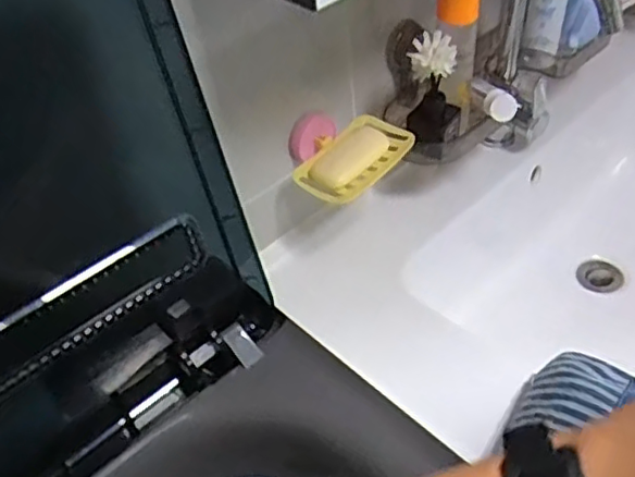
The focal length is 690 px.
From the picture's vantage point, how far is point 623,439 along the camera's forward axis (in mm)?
299

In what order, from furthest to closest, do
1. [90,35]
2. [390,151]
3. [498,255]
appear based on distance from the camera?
1. [498,255]
2. [390,151]
3. [90,35]

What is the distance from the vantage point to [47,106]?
466mm

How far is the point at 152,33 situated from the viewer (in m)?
0.422

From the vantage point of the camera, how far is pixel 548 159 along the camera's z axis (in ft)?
3.183

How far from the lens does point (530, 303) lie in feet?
2.756

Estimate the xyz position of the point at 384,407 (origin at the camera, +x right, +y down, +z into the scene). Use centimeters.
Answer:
(4.7, 11.9, 48.4)

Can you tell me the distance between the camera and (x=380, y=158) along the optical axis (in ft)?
2.207

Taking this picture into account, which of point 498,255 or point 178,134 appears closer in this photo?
point 178,134

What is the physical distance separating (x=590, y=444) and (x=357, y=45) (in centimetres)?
52.0

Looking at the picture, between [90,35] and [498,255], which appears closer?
[90,35]

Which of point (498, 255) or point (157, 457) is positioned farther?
point (498, 255)

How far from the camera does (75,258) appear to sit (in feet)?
1.709

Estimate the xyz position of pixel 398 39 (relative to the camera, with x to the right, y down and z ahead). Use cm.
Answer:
(9.0, -22.0, 76.1)

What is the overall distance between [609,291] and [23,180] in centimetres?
69.5

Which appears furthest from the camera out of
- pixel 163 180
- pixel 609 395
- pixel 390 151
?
pixel 390 151

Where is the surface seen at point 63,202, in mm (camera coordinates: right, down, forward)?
(-182, -26, 502)

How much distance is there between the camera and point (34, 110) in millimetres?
468

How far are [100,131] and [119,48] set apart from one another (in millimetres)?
64

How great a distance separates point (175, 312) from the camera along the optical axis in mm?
502

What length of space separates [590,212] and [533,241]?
0.161 metres

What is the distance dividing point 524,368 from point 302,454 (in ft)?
1.234
